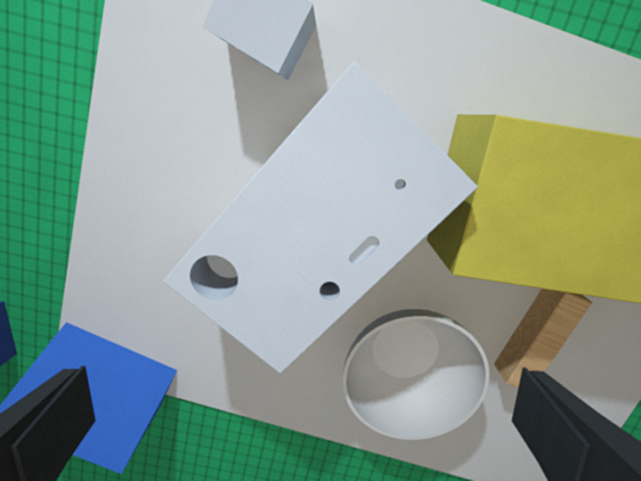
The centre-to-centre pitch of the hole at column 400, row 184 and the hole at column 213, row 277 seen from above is 95 millimeters.
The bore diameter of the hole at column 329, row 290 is 10 millimeters.
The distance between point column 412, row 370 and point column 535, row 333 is 83 millimeters.
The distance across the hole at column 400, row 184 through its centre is 5 millimeters.
